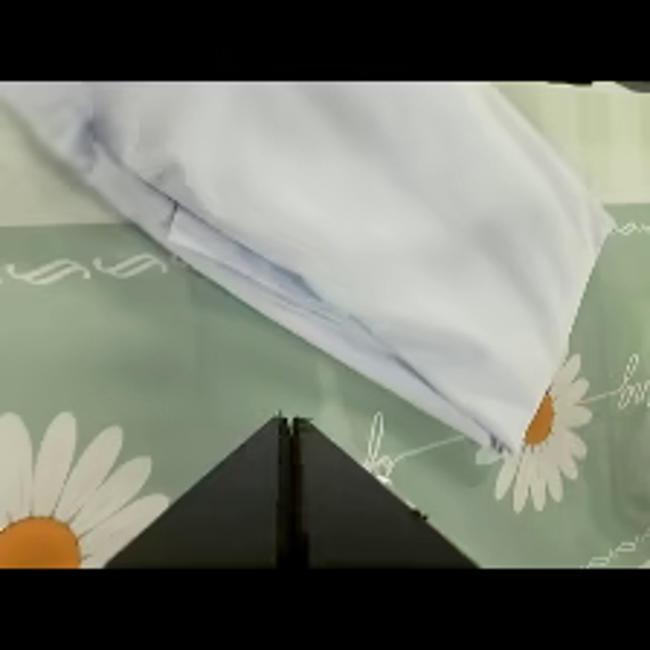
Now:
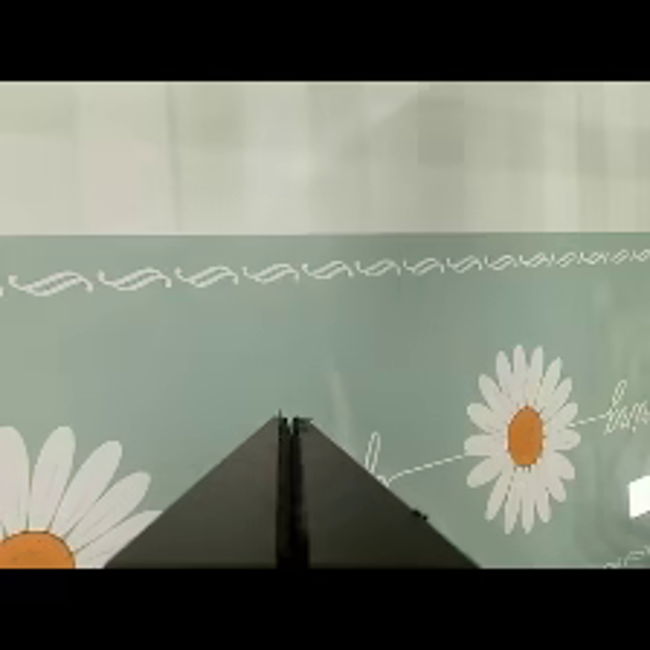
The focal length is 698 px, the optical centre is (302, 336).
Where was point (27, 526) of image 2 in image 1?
[32, 512]
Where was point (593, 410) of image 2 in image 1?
[604, 387]
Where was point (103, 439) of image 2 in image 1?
[104, 424]
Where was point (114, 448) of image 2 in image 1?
[116, 433]
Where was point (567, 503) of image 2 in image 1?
[580, 481]
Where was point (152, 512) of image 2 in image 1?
[155, 496]
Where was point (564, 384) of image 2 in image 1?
[572, 361]
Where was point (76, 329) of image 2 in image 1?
[74, 317]
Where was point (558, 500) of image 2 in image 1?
[570, 478]
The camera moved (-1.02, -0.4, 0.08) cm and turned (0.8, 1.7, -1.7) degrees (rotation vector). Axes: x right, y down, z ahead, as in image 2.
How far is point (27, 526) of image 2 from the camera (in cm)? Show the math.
Same point in image 1: (32, 512)
Lens distortion: small
Without the rotation = (32, 512) rotated by (-0.8, -1.7, 1.7) degrees = (2, 516)
Parallax in x = 2 - 27 = -25 px
Pixels from centre = 2 - 302 = -300 px
Depth = (focal length * move right - pixels from centre * move ahead) / parallax = (698 * (-1.02) - (-300) * 0.08) / (-25) = (-711.96 - (-24)) / (-25) = -687.96 / (-25) = 27.5 cm
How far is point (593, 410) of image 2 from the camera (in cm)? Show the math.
Same point in image 1: (604, 387)
Lens distortion: small
Without the rotation = (604, 387) rotated by (-0.8, -1.7, 1.7) degrees = (578, 405)
Parallax in x = 578 - 593 = -15 px
Pixels from centre = 578 - 302 = 276 px
Depth = (focal length * move right - pixels from centre * move ahead) / parallax = (698 * (-1.02) - 276 * 0.08) / (-15) = (-711.96 - 22.08) / (-15) = -734.04 / (-15) = 48.9 cm
